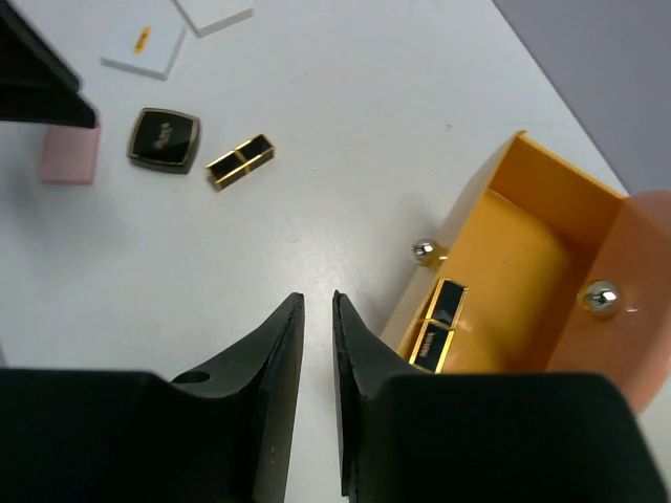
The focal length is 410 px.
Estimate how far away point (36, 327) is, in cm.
38.6
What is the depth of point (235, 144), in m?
0.464
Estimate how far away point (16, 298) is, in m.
0.391
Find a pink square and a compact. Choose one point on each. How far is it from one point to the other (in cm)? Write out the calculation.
Pink square: at (70, 147), depth ≈ 43.0 cm
Compact: at (164, 138), depth ≈ 43.5 cm
Difference in the image plane ≈ 9.8 cm
Depth difference = 43.5 - 43.0 = 0.5 cm
Straight-line distance = √(difference in the image plane² + depth difference²) = √(9.8² + 0.5²) = 9.8 cm
